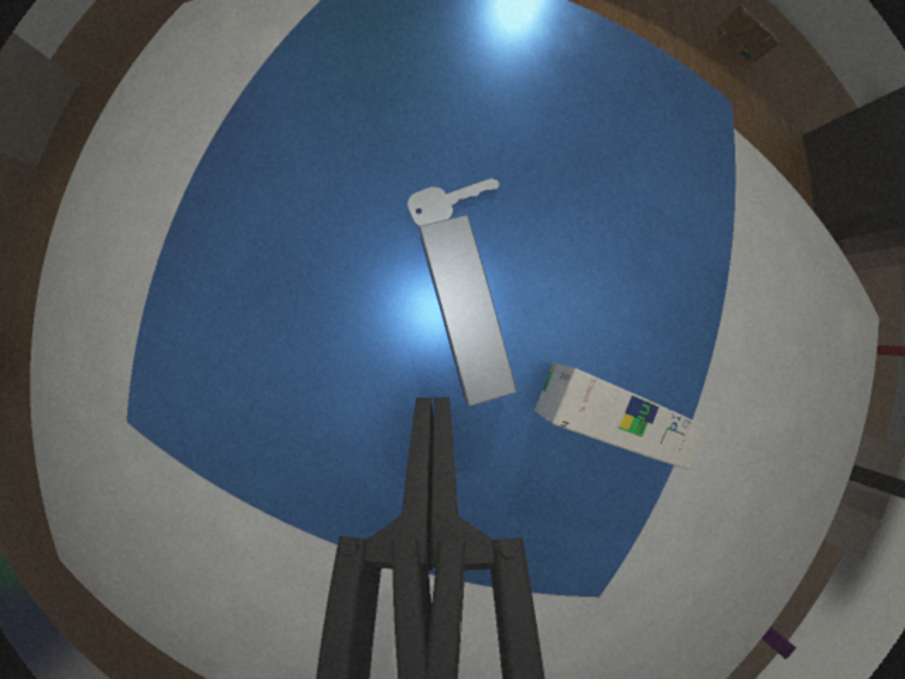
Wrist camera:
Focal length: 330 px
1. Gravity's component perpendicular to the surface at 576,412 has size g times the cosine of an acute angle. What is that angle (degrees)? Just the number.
0
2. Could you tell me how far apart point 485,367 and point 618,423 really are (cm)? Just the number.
8.0
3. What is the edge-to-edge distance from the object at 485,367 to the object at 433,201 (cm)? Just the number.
0.4
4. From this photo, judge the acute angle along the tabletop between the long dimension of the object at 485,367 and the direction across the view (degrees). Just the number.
75
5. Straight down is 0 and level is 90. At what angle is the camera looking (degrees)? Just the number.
4
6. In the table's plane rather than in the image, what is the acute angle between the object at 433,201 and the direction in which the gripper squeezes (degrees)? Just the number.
22
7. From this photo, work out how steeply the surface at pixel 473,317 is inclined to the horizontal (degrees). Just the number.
0
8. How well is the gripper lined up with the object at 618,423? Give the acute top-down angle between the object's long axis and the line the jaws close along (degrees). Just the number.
24
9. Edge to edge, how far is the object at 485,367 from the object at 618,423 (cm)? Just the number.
2.1
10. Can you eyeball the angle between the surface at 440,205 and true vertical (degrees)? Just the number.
90
